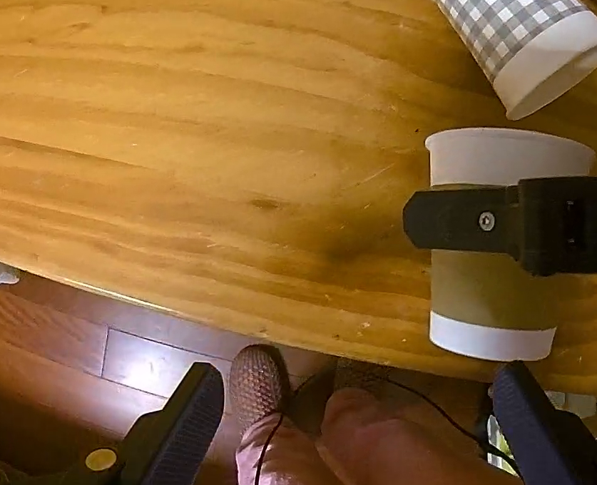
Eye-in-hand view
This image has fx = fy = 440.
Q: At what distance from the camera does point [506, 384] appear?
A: Close to 3.8 inches.
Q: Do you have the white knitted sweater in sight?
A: No
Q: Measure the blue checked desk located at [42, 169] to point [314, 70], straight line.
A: I can't tell, because I don't see any blue checked desk.
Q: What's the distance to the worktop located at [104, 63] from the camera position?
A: Estimated at 7.7 inches.
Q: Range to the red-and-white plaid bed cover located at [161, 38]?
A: This image doesn't seem to have a red-and-white plaid bed cover in it.
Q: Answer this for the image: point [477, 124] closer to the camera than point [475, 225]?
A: No
